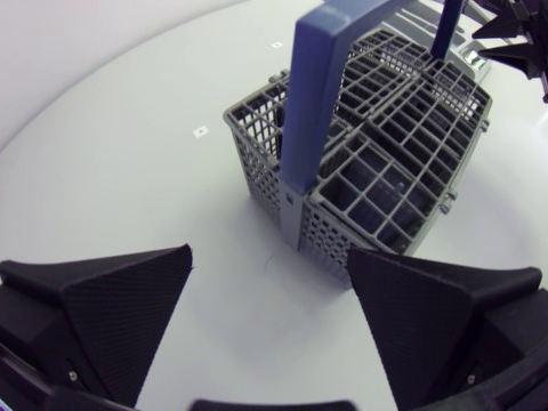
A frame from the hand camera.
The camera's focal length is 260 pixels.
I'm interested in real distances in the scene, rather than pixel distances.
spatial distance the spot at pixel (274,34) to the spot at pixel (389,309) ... 50.3cm.
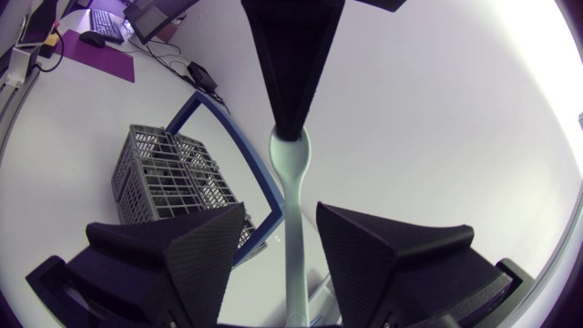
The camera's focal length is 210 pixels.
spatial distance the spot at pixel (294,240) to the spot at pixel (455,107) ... 80.8cm.
